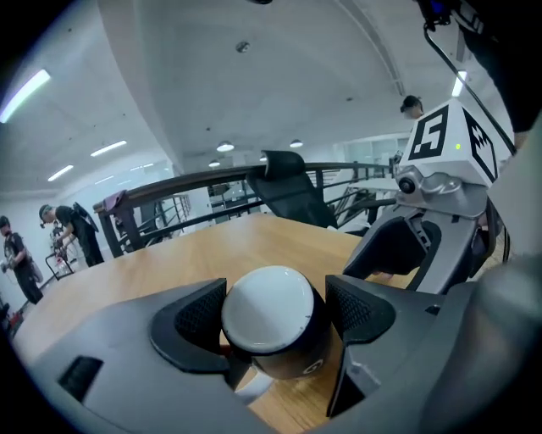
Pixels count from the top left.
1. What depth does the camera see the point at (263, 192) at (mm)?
602 mm
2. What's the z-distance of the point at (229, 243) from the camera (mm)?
373 mm
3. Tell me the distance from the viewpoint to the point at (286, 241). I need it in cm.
34.1 cm
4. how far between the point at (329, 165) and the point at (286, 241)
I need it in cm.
117.6 cm
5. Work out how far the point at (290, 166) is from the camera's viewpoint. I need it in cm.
75.0 cm
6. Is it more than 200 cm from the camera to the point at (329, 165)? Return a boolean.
False
